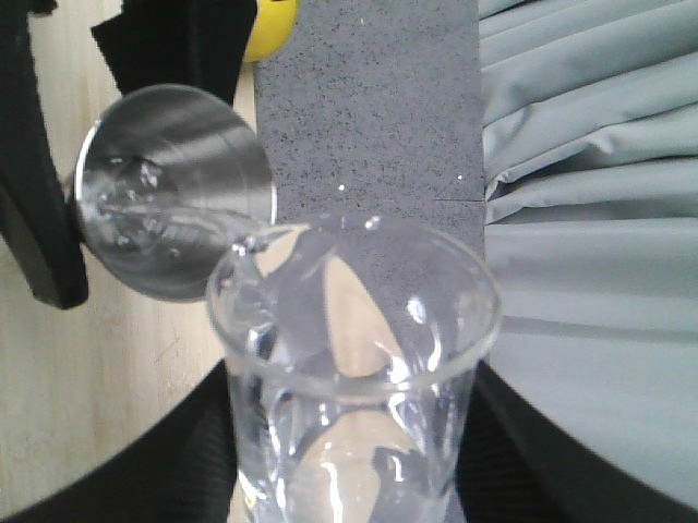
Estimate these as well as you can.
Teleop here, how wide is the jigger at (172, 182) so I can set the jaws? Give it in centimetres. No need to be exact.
4
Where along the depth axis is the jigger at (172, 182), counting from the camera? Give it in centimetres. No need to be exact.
13
